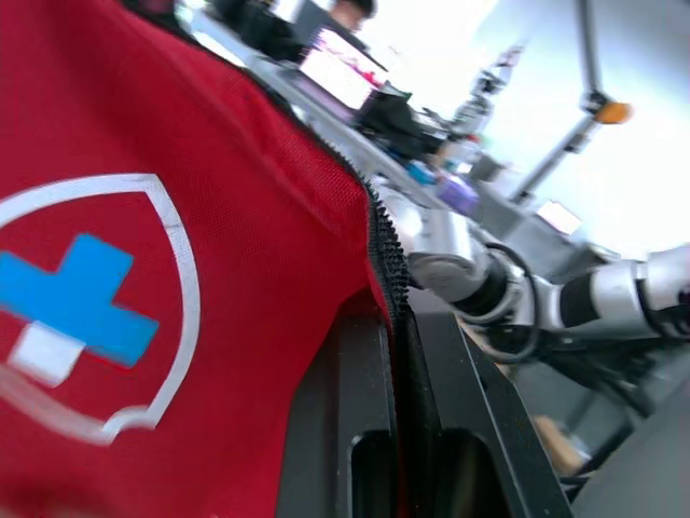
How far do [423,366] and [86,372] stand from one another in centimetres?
12.1

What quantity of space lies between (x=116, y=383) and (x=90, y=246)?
0.046m

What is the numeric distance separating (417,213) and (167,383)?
0.231 meters

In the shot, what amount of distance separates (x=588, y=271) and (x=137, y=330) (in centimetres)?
37.8

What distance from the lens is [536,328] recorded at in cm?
38.5

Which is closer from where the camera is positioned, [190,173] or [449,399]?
[449,399]

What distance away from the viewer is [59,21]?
3.77 inches

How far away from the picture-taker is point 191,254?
11.9 centimetres

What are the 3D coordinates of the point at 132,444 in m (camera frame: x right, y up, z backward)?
(-0.073, -0.062, -0.143)

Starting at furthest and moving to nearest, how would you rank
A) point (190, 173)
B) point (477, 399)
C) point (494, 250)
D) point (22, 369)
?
point (494, 250), point (22, 369), point (190, 173), point (477, 399)

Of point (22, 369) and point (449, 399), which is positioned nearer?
point (449, 399)

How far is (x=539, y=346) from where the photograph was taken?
39.1cm

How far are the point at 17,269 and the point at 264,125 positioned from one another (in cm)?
9.4

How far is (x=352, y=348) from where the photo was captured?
7.0 centimetres

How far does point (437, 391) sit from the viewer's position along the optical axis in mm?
64

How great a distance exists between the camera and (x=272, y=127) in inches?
3.52

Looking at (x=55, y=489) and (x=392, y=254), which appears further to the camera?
(x=55, y=489)

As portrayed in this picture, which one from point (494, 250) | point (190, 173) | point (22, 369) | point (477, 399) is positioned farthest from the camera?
point (494, 250)

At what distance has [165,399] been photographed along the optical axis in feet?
0.446

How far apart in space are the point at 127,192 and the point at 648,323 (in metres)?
0.367

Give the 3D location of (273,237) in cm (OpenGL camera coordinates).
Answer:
(-1.9, 0.6, -10.8)

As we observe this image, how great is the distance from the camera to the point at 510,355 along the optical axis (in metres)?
0.401

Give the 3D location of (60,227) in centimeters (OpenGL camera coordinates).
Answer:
(-8.5, 1.0, -12.4)
